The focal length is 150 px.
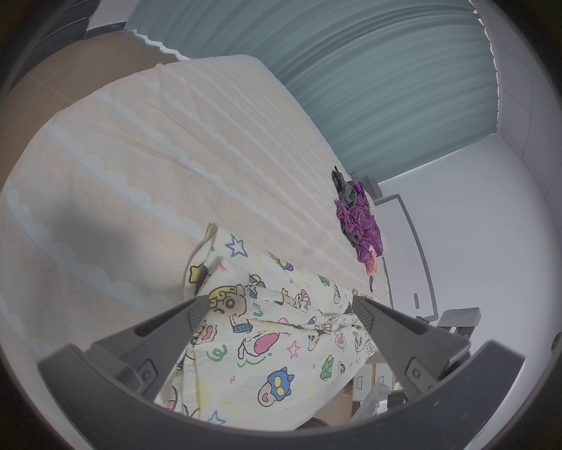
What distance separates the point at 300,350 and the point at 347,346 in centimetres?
18.4

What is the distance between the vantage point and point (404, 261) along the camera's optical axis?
1.296m

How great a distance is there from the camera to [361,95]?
0.969 m

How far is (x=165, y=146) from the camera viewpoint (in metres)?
0.139

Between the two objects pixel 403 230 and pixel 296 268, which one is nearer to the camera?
pixel 296 268

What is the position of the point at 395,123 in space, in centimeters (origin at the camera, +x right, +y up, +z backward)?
(116.0, 101.8, -110.6)

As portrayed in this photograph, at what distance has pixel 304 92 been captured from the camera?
1026mm

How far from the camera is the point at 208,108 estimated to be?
21.2cm

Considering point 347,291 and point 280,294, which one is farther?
point 347,291

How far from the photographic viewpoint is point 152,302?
0.297 ft

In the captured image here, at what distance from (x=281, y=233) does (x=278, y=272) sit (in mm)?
73

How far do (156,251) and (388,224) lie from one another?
2.031m

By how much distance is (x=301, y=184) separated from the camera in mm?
384

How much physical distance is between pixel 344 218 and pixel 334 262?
0.732 feet

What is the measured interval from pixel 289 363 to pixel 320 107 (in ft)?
5.276

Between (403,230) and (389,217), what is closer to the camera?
(403,230)

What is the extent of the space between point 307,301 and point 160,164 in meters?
0.274

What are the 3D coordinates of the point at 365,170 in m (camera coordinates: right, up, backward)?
(1.107, 0.701, -1.742)

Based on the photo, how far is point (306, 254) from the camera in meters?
0.288

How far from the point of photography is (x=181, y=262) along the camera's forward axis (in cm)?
12.2

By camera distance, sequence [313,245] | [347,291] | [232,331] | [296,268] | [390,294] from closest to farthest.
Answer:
[232,331] < [296,268] < [313,245] < [347,291] < [390,294]

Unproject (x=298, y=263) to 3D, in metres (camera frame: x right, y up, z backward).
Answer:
(0.032, -0.066, -0.259)

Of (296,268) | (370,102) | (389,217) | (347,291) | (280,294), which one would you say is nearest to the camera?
(280,294)
